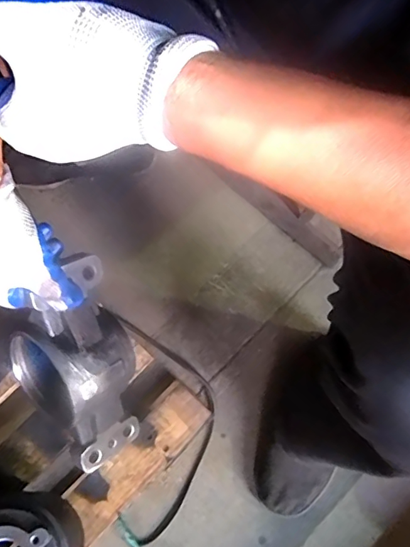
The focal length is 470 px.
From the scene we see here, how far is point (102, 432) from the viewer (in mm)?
502

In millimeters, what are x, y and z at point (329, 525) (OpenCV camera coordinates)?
(169, 349, 625)

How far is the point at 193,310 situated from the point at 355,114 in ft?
1.722

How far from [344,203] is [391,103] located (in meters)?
0.046

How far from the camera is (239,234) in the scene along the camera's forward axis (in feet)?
2.498

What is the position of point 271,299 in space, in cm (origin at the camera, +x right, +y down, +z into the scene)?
(9.9, 4.7, 72.9)

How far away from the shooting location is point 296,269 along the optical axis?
0.748 meters

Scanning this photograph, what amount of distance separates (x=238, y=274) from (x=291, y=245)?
9.9 centimetres

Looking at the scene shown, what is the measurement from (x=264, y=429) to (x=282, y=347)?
0.124 meters

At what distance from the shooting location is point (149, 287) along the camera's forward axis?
733 mm

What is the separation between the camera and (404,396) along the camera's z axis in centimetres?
23.3

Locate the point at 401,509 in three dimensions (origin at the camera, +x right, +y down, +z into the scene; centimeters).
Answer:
(25.9, 31.8, 61.7)

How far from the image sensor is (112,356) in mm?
471

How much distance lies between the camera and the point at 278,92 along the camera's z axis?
22.2 centimetres

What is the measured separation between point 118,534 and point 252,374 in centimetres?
28.8

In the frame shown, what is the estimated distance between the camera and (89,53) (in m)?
0.234

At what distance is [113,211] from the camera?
29.47 inches
